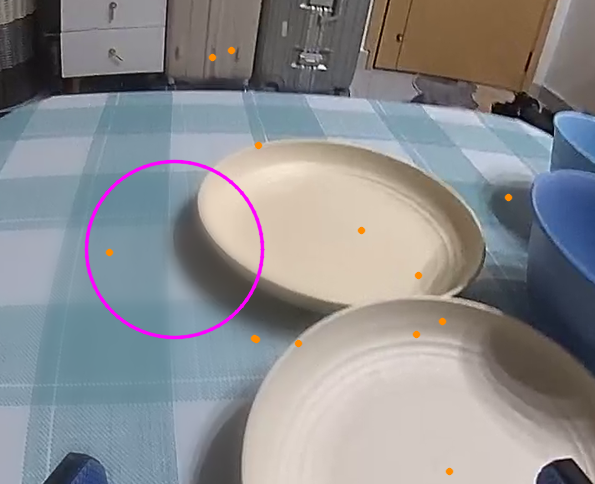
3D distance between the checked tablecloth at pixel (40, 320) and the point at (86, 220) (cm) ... 10.7
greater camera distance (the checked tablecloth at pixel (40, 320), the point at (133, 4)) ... point at (133, 4)
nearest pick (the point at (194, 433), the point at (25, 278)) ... point at (194, 433)
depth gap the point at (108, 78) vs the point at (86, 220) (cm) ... 139.3
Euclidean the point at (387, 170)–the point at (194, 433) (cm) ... 29.4
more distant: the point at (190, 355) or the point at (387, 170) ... point at (387, 170)
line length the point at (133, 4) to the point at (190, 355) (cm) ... 163.5
